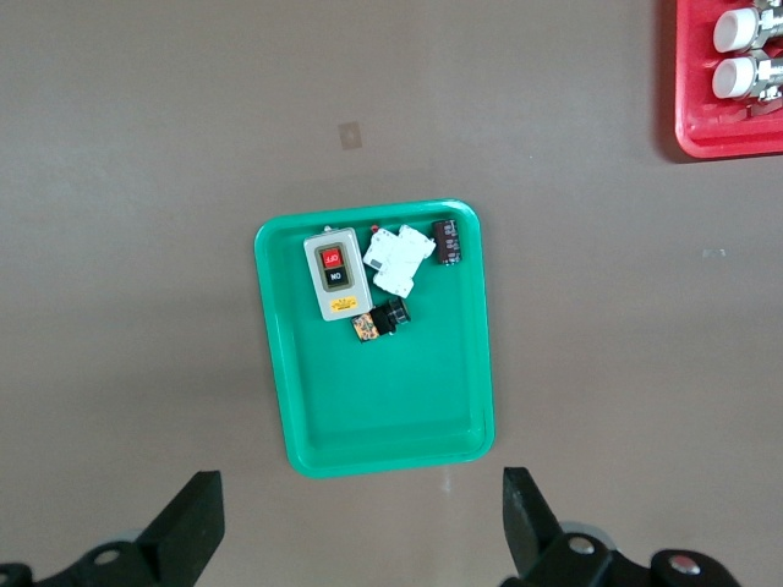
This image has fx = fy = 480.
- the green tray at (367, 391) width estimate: 26 cm
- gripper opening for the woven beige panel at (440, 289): Can't see any woven beige panel
